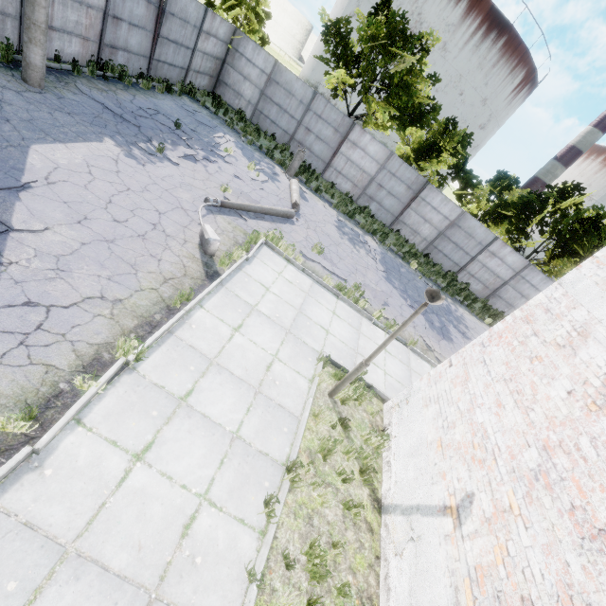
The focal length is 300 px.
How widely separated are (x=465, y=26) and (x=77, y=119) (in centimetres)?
8042

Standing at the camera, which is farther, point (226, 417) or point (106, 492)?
point (226, 417)

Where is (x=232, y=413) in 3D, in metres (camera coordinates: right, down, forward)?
(-1.20, 1.87, 5.14)

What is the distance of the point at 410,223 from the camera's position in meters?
20.4

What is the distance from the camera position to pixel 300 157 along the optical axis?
15.7 m

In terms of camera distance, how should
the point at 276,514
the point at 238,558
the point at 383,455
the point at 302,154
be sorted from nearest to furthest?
1. the point at 238,558
2. the point at 276,514
3. the point at 383,455
4. the point at 302,154

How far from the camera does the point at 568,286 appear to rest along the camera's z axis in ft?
16.2

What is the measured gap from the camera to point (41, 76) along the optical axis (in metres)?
8.50

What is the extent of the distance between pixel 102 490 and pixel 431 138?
1199 inches

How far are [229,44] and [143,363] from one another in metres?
21.0

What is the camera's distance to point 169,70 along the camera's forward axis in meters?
15.2

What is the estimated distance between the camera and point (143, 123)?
35.7 ft

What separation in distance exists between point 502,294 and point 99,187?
23.6m

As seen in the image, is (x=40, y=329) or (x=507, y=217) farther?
(x=507, y=217)

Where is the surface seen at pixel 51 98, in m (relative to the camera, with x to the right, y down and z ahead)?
(-7.21, -5.88, 8.70)

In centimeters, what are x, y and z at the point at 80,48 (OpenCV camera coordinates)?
(-795, -911, 1085)

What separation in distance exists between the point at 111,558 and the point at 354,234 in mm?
14849

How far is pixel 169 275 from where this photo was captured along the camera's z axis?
6508 millimetres

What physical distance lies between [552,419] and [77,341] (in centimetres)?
668

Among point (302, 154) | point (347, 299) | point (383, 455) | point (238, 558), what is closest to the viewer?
point (238, 558)

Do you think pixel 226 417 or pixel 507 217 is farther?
pixel 507 217

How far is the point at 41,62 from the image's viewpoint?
8281mm

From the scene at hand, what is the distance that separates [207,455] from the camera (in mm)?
4457
